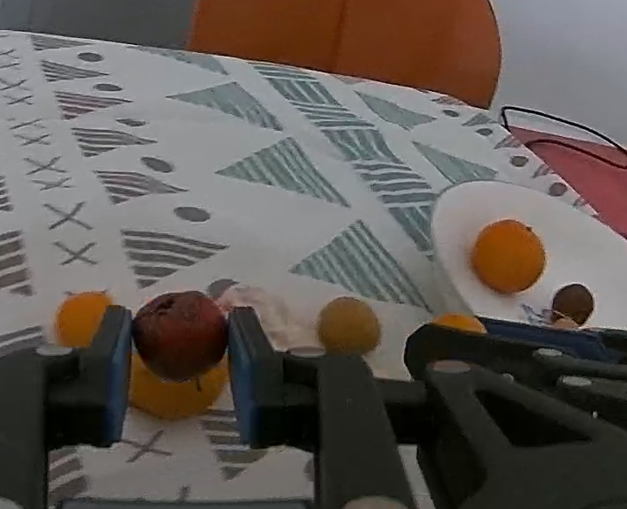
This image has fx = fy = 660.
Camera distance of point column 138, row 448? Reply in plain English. 0.214 m, roughly.
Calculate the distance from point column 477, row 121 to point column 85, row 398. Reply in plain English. That's roughly 0.561 m.
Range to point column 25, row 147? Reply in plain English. The camera is 0.317 m from point column 25, row 147.
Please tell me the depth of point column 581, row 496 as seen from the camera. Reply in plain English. That's 0.067 m.
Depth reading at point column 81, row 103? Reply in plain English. Approximately 0.376 m.
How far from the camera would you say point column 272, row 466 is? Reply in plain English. Around 0.231 m.
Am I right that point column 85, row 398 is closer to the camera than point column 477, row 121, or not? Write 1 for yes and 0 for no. 1
